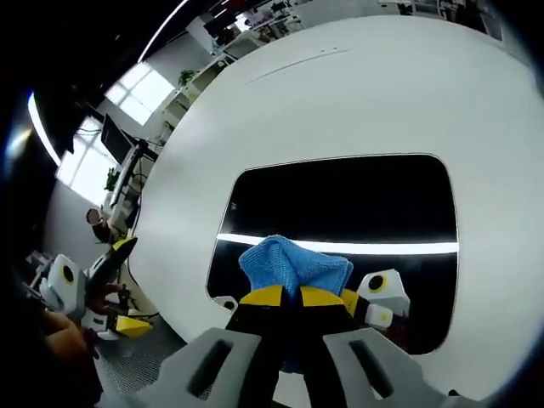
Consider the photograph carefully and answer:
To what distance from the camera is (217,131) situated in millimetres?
362

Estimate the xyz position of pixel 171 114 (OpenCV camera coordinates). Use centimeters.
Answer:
(-282.9, -238.0, 351.5)

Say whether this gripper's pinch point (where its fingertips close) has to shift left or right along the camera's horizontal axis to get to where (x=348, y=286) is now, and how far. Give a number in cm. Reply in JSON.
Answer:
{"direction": "right", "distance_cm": 3.9}

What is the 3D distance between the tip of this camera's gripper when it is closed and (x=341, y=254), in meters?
0.04

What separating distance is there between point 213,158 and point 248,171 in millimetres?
125

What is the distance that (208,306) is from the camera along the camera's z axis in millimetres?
177

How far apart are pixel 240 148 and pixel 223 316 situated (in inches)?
9.60

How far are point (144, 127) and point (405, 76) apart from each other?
5.33 m

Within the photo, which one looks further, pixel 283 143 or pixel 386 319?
pixel 283 143

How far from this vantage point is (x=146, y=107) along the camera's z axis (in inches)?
125.98

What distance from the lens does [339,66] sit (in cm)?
26.1

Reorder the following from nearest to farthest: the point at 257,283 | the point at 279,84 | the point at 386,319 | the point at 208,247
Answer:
the point at 386,319 < the point at 257,283 < the point at 208,247 < the point at 279,84

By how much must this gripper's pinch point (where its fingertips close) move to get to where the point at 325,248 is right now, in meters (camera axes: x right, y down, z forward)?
(0.025, -0.022, 0.009)

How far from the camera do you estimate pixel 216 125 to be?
1.259 feet

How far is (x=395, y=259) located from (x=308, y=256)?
0.07 m

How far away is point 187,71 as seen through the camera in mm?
3001

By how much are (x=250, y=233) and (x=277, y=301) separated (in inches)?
4.00

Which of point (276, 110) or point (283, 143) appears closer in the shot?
point (283, 143)

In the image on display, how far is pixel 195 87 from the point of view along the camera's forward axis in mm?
2871

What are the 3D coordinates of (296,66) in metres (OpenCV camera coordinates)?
(0.038, -0.350, 0.345)

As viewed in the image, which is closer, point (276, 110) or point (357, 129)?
point (357, 129)

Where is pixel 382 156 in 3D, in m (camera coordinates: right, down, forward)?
(0.094, -0.046, 0.143)

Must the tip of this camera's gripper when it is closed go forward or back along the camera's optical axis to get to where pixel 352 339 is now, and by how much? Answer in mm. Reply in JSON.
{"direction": "back", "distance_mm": 73}

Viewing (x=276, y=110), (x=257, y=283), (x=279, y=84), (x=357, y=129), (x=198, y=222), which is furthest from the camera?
(x=279, y=84)

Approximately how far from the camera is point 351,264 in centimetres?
11.0

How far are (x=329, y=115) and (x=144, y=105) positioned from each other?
5.37m

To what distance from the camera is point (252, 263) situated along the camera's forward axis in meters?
0.13
